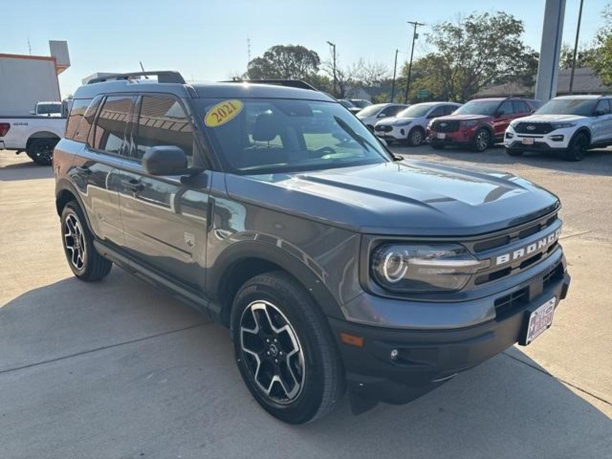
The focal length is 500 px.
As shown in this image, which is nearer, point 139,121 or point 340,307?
point 340,307

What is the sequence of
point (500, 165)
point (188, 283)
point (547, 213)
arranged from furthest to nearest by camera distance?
point (500, 165) → point (188, 283) → point (547, 213)

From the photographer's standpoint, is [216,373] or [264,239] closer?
[264,239]

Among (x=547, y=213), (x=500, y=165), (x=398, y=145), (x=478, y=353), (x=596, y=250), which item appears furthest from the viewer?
(x=398, y=145)

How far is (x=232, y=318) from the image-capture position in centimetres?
287

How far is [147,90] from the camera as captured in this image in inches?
143

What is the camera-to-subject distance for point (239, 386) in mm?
3088

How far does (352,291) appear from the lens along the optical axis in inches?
86.6

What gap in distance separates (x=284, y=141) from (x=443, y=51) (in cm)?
5050

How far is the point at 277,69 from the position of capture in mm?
78312

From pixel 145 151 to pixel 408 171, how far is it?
6.16ft

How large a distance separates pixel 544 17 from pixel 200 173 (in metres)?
21.0

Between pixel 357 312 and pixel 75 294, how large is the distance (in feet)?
11.0

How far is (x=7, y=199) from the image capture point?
931cm

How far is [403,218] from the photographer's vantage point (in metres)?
2.21

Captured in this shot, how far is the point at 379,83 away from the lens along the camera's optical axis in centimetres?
7175

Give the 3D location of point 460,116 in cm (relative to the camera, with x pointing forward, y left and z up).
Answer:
(1625, -505, 370)

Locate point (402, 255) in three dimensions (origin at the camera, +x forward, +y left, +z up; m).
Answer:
(2.18, -0.42, -0.11)

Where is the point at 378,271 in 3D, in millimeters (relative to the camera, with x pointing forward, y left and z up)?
(2191, -318, -187)

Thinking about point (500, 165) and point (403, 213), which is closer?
point (403, 213)

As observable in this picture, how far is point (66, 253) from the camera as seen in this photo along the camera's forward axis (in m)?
5.07

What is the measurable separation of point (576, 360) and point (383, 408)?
4.74 feet

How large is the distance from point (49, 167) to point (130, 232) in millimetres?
12931
